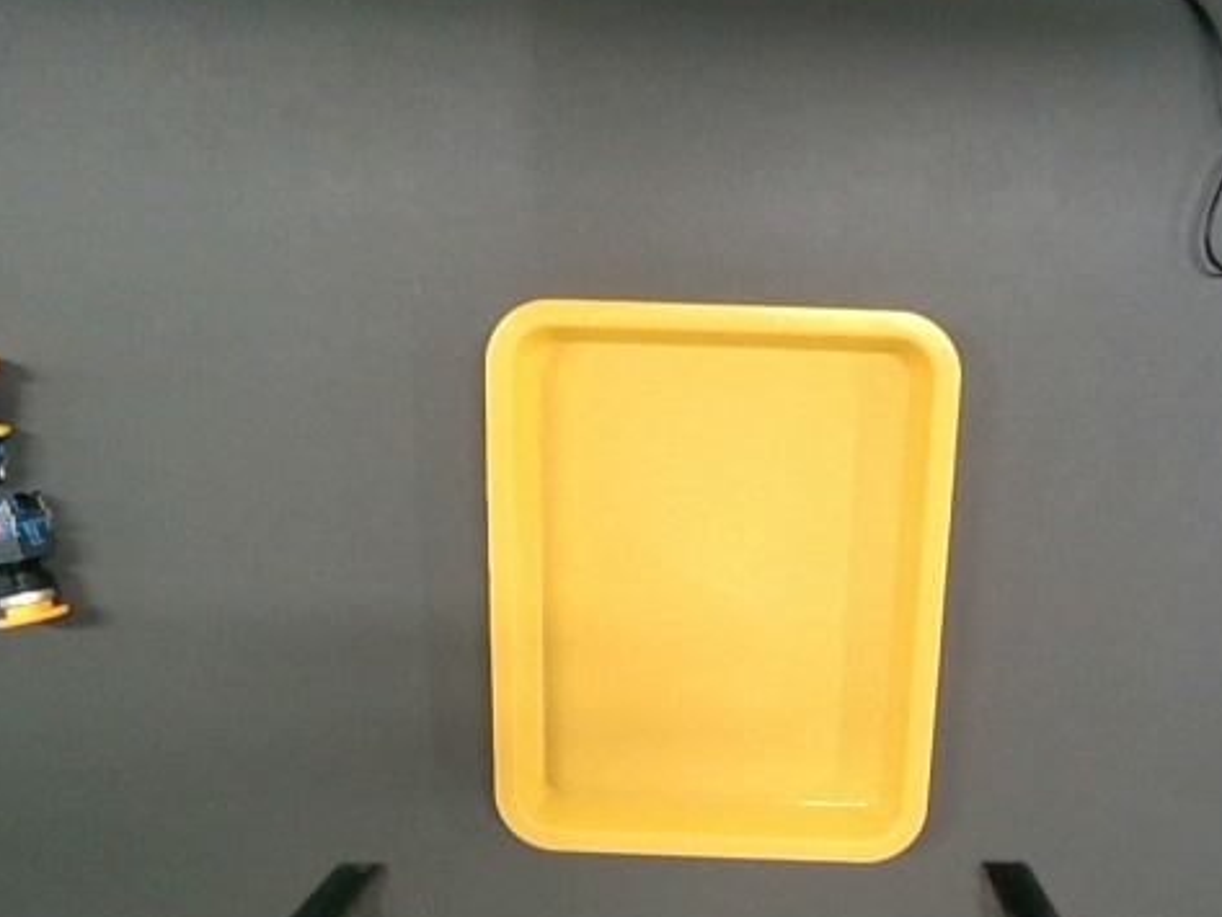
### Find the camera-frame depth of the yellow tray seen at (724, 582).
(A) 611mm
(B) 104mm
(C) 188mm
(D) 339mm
A

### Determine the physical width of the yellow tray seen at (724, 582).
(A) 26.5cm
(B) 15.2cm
A

